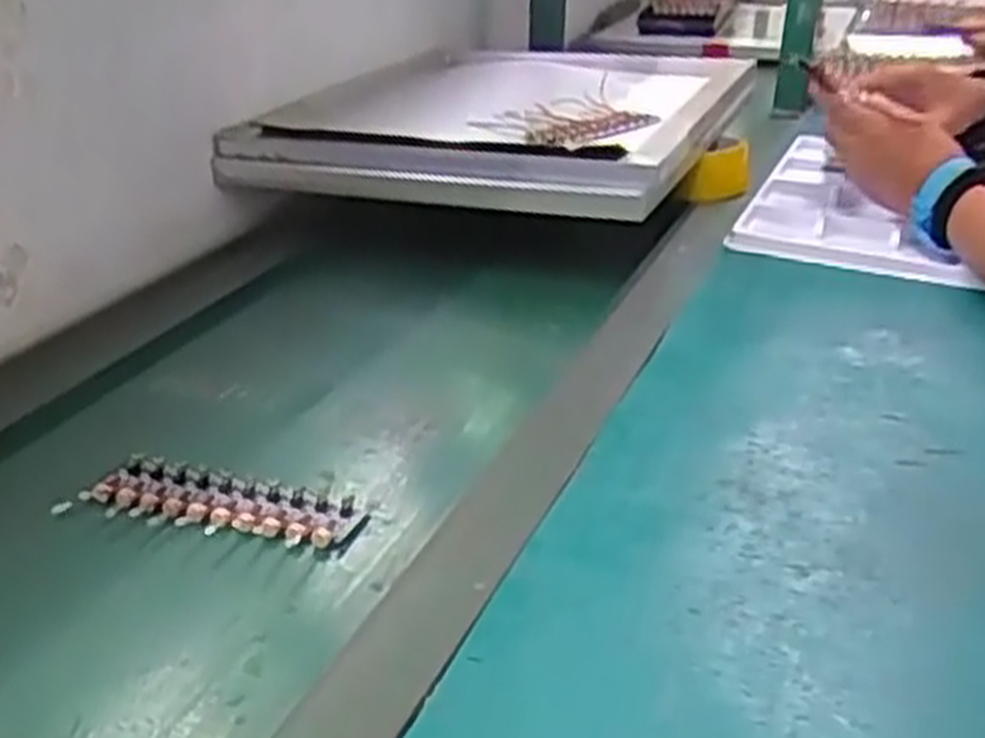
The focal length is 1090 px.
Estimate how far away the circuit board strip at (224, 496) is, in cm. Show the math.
Edge pixels: (97, 481), (364, 527)
Physical size ≈ 15.6 cm
Size in the image = √((364 − 97)² + (527 − 481)²) = 271 px
Depth = focal length × physical size / size in the image = 1090 × 15.6 / 271 = 62.7 cm
